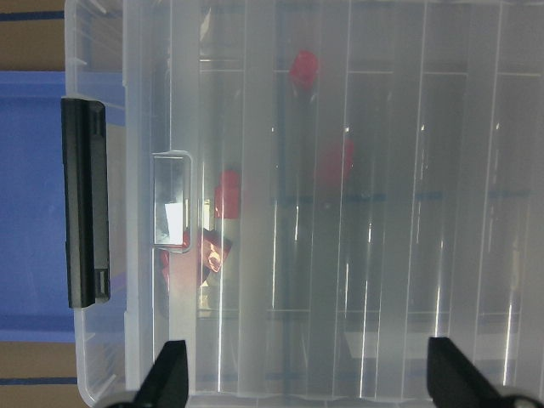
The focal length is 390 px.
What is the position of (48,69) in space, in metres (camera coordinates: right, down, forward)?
(-0.280, -0.169, 0.488)

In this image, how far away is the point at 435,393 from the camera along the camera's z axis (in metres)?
0.137

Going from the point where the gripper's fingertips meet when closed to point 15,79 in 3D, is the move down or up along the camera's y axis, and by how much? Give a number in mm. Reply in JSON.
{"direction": "up", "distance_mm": 207}

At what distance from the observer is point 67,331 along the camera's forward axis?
1.650 ft

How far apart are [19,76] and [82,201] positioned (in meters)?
0.247

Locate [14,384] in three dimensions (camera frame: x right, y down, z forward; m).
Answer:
(-0.350, 0.242, 0.529)

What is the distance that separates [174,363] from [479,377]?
9.4cm

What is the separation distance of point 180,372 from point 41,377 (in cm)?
50.9

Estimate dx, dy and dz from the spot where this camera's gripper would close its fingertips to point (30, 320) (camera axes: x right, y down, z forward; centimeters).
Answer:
(-33.1, 9.2, 35.3)

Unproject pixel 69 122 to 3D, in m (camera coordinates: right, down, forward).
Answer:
(-0.168, -0.068, 0.322)

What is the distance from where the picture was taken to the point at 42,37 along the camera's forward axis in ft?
1.588

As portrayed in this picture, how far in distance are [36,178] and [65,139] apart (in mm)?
220

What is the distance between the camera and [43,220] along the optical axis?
0.505 m

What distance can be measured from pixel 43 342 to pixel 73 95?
14.41 inches

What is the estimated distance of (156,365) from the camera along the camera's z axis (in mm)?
126

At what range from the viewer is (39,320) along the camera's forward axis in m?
0.514

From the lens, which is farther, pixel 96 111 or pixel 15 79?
pixel 15 79

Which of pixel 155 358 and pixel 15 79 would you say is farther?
pixel 15 79

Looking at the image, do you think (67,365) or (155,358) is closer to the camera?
(155,358)

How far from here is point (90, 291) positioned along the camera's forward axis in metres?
0.340

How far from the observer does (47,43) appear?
48.5 cm

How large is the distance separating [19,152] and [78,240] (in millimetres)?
248

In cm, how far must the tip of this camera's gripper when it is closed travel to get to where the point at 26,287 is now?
49.0

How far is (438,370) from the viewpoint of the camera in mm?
137
